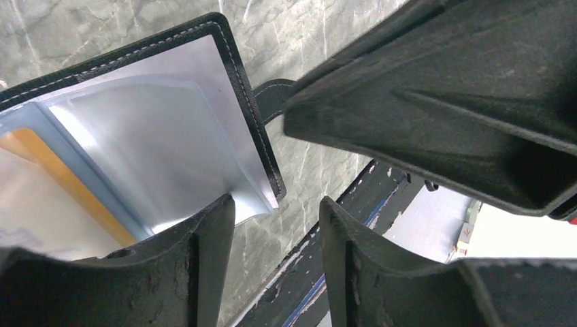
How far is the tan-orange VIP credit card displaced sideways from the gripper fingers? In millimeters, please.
82 to the left
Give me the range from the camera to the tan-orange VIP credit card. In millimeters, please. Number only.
96
